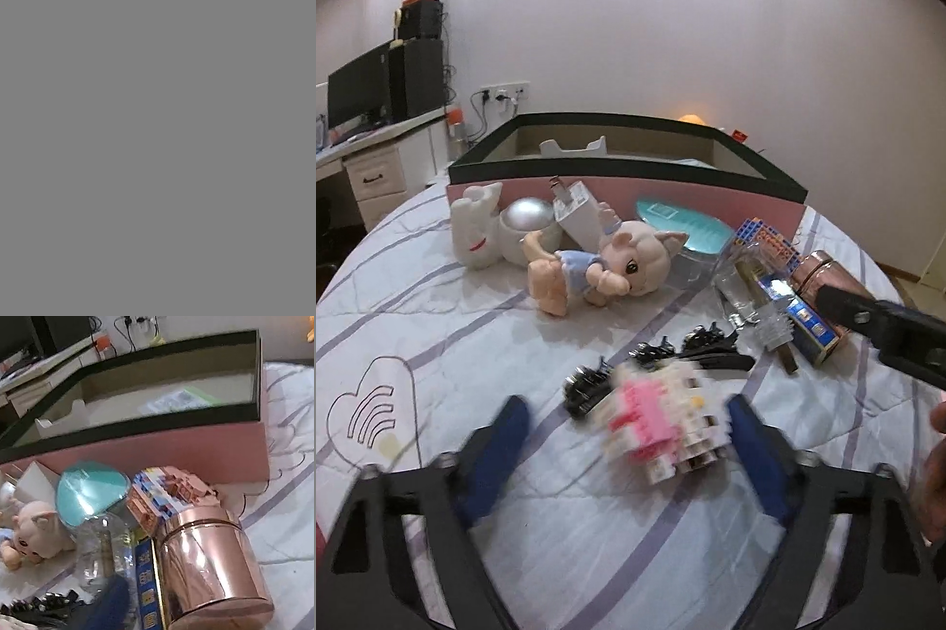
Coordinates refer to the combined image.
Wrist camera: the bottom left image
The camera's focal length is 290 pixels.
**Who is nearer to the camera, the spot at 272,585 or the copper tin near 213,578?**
The copper tin near 213,578 is nearer.

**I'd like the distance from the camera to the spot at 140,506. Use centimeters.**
Around 15.4 cm.

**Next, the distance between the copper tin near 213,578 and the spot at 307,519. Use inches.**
Around 3.2 in.

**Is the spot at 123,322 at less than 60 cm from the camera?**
No.

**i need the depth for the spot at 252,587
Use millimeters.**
99 mm, roughly.

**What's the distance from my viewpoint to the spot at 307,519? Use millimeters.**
Approximately 148 mm.

